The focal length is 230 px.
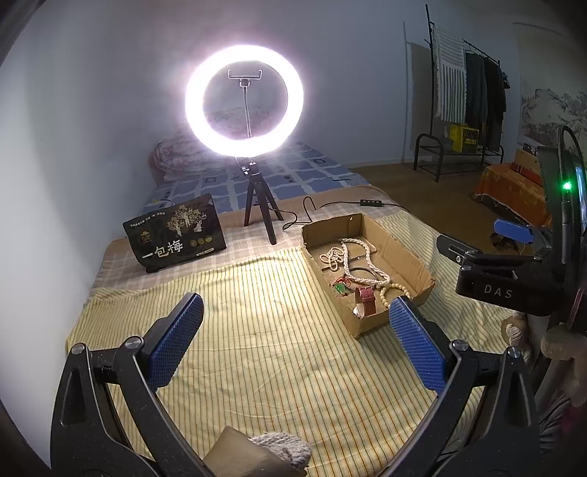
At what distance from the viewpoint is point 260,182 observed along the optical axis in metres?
0.541

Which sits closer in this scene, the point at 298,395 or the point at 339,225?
the point at 298,395

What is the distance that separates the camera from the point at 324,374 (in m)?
0.280

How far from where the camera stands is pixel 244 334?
349 mm

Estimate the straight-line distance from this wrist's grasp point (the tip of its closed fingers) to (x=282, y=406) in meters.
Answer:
0.234

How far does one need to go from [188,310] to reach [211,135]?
0.435 m

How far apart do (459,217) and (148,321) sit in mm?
1649

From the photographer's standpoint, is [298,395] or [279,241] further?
[279,241]

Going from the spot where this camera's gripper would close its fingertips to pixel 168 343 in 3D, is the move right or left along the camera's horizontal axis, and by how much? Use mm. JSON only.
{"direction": "left", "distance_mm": 51}

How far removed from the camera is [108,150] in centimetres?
60.7

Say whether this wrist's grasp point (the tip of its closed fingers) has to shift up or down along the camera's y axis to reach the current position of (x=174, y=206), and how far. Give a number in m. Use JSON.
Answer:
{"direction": "up", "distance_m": 0.092}

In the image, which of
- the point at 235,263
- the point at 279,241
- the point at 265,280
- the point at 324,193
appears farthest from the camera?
the point at 324,193

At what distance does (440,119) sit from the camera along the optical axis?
1.527 meters

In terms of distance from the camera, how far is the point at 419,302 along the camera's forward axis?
1.111 ft

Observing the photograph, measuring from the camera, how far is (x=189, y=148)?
1086mm

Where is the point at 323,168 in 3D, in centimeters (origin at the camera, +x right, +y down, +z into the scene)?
(14.5, -31.5, 109.2)

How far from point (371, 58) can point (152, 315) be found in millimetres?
2278

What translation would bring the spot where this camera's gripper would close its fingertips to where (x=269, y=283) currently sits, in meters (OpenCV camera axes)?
(-0.049, 0.070, 0.318)

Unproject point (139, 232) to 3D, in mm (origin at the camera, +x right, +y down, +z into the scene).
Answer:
(-366, 2, 447)

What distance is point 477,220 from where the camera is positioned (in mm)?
1152

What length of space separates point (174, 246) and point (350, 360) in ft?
1.482

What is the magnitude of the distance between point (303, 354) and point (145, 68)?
5.292 feet

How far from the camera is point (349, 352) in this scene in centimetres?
30.6

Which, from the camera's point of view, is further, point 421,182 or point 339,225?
point 421,182

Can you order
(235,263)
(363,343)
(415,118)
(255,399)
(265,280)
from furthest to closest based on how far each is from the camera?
1. (415,118)
2. (235,263)
3. (265,280)
4. (363,343)
5. (255,399)

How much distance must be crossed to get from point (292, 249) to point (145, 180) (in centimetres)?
93.7

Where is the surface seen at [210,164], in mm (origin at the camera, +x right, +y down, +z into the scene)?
(-474, -376, 1180)
